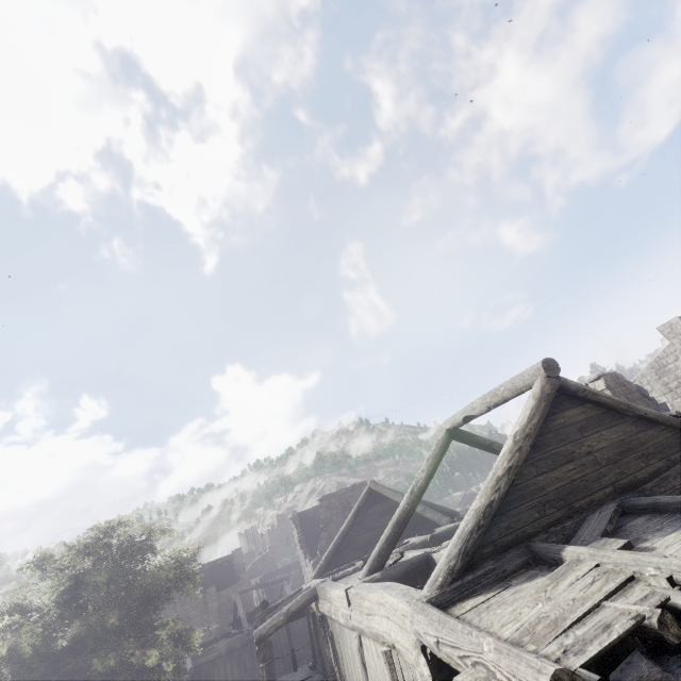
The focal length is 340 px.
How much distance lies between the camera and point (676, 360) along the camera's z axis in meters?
21.3

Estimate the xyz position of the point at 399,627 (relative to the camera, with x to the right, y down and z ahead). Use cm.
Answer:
(94, 455, 541)

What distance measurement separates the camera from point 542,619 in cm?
375

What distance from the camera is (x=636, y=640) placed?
4723 mm

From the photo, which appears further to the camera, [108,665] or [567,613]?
[108,665]

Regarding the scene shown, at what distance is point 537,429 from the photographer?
21.7 feet

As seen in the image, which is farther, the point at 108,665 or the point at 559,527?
the point at 108,665

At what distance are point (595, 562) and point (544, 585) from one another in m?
0.75

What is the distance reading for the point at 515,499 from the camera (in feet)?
19.5

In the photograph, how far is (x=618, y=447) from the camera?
7023mm

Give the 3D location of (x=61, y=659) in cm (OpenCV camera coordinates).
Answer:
(-1144, 1305, 1395)

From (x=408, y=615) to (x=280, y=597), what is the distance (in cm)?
3949

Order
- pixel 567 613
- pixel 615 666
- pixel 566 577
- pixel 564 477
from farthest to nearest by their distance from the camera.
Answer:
pixel 564 477 → pixel 615 666 → pixel 566 577 → pixel 567 613

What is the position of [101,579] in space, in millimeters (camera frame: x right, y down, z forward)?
(-11011, 11011, 15695)

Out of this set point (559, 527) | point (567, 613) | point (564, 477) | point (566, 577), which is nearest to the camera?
point (567, 613)

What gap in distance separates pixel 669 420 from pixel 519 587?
5.92m

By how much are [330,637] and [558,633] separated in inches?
397

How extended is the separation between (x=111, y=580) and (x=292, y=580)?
2307 inches

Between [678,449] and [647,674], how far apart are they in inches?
252

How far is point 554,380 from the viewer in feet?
23.6

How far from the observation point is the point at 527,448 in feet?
20.8

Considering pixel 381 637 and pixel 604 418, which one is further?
pixel 604 418

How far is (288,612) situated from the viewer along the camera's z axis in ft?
38.1
